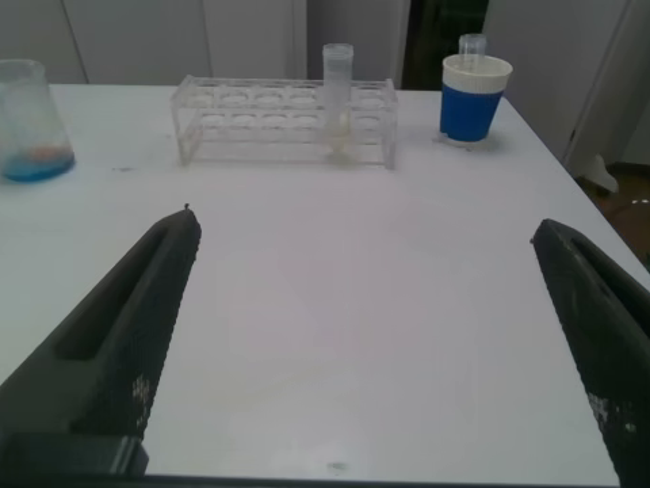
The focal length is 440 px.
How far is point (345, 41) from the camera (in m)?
1.234
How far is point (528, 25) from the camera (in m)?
1.405
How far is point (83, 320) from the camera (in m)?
0.081
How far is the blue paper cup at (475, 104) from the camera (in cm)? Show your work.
Actual size ≈ 9.1 cm
Edges: (474, 141), (478, 62)
Size in pixels = √((478 − 474)² + (141 − 62)²) = 79 px
Distance from the camera = focal length × actual size / size in pixels = 440 × 9.1 / 79 = 50.7 cm
